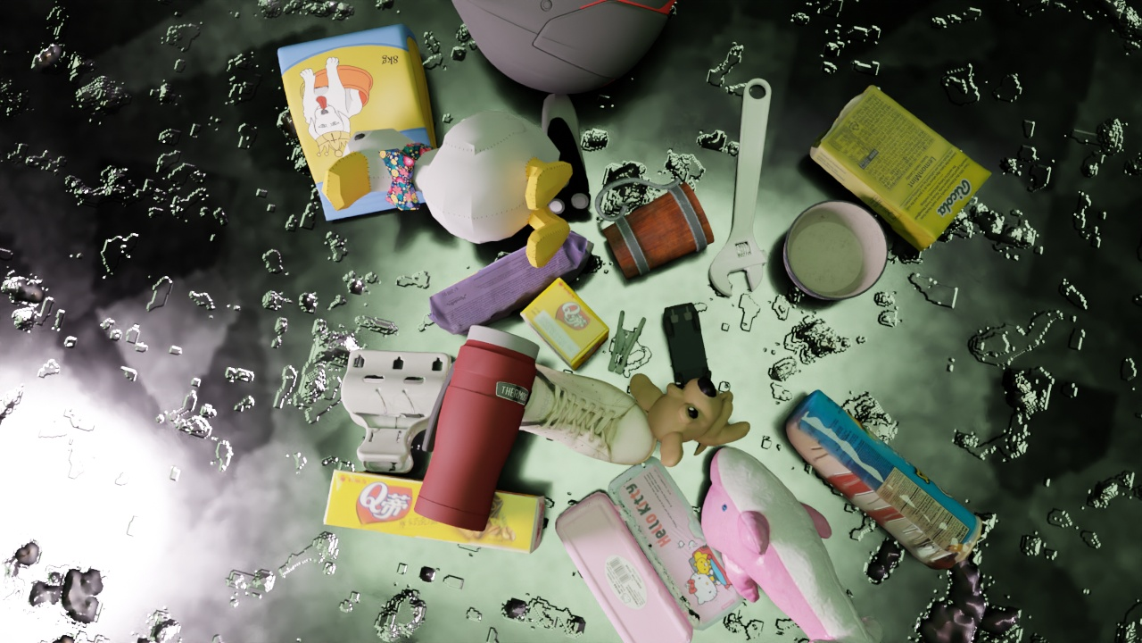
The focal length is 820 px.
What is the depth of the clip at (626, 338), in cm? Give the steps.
Edges: (624, 313), (608, 370)
True size: about 7.1 cm
Size in pixels = sqrt((624 - 608)^2 + (370 - 313)^2) = 59 px
Distance from the camera = focal length * true size / size in pixels = 820 * 7.1 / 59 = 98.7 cm
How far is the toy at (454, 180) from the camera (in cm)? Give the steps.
Edges: (330, 166), (568, 236)
True size: about 27.5 cm
Size in pixels = sqrt((568 - 330)^2 + (236 - 166)^2) = 248 px
Distance from the camera = focal length * true size / size in pixels = 820 * 27.5 / 248 = 90.9 cm
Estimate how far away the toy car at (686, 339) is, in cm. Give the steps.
Edges: (677, 304), (693, 379)
True size: about 9.0 cm
Size in pixels = sqrt((693 - 677)^2 + (379 - 304)^2) = 77 px
Distance from the camera = focal length * true size / size in pixels = 820 * 9.0 / 77 = 95.8 cm
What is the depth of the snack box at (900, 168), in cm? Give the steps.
Edges: (837, 116), (957, 215)
True size: about 18.3 cm
Size in pixels = sqrt((957 - 837)^2 + (215 - 116)^2) = 156 px
Distance from the camera = focal length * true size / size in pixels = 820 * 18.3 / 156 = 96.2 cm
